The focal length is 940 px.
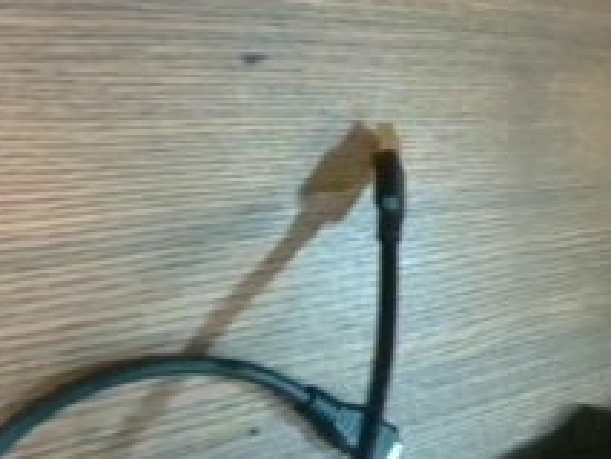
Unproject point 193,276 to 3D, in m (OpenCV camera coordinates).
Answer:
(-0.029, 0.014, 0.270)

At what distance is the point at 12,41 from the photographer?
0.803 feet

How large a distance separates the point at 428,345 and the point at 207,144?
103 mm

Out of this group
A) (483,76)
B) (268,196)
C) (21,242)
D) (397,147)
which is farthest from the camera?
(483,76)

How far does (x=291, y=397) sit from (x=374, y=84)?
102 millimetres

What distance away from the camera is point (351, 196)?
300 mm

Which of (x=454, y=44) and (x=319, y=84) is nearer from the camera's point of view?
(x=319, y=84)

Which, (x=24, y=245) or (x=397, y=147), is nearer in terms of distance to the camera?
(x=24, y=245)

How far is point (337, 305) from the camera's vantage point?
11.71 inches

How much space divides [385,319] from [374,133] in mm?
60

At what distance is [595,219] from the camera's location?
0.368 m

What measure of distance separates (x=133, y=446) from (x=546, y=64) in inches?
8.02

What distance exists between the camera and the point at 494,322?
0.336 metres

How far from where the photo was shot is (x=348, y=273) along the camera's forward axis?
299 mm

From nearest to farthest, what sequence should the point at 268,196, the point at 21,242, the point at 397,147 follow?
1. the point at 21,242
2. the point at 268,196
3. the point at 397,147

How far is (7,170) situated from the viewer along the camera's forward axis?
243 mm

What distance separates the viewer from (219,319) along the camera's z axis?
0.900ft

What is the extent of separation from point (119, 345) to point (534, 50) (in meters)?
0.187

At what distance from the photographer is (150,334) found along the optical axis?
263mm

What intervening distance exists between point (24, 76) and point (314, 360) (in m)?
0.112

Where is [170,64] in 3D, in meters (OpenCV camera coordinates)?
(-0.034, -0.043, 0.267)

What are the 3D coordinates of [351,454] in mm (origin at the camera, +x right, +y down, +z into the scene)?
(15, 73, 300)
